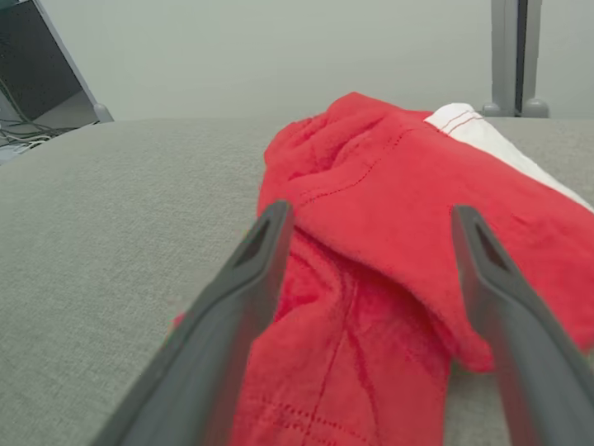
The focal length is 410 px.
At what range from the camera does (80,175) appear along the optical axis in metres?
0.442

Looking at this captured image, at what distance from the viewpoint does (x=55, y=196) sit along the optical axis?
0.412m

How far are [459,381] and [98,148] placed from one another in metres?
0.476

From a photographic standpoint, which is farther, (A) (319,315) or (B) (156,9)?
(B) (156,9)

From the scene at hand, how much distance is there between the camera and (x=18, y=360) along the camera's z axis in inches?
9.92

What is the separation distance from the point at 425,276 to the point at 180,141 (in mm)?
371

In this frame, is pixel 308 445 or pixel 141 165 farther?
pixel 141 165

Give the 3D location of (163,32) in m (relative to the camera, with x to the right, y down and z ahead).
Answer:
(-0.261, -0.375, 0.820)

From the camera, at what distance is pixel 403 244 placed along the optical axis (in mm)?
146

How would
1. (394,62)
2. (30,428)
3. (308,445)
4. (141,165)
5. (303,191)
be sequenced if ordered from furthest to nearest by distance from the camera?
1. (394,62)
2. (141,165)
3. (30,428)
4. (303,191)
5. (308,445)

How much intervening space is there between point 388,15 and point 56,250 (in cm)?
51.5

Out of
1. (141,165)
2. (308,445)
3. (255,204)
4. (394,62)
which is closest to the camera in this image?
(308,445)

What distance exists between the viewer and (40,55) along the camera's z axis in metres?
1.936

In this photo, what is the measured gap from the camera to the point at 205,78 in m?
0.843

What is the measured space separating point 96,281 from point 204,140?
7.84 inches

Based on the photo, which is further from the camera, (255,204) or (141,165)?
(141,165)

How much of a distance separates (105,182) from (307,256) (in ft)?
1.021

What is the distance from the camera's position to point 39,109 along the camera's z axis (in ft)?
6.399

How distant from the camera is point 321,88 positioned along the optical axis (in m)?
0.716

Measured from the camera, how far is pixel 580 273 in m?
0.125

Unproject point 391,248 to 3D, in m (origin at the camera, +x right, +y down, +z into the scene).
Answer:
(0.034, 0.009, 0.147)

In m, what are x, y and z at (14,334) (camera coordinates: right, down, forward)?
(-0.164, 0.065, 0.270)
